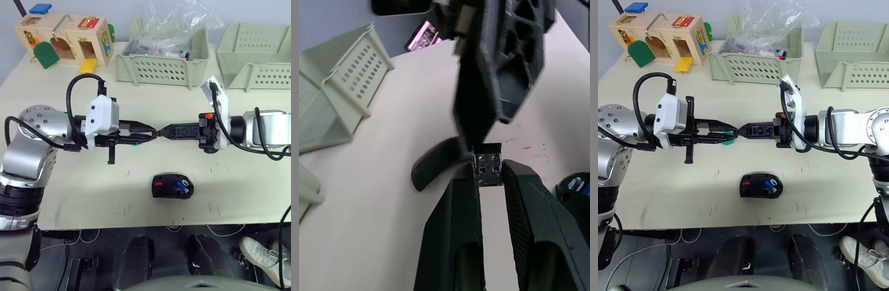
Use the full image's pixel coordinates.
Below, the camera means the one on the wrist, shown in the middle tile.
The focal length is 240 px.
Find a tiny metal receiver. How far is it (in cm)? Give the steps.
Location: (487, 168)
Edge pixels: (487, 143), (489, 186)
Apparent size = √((489 - 487)² + (186 - 143)²) = 43 px
True size ≈ 1.9 cm
Distance = focal length · true size / apparent size = 240 · 1.9 / 43 = 10.6 cm
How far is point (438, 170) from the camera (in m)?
0.321
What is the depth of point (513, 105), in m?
0.095
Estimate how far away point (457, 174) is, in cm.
8.8
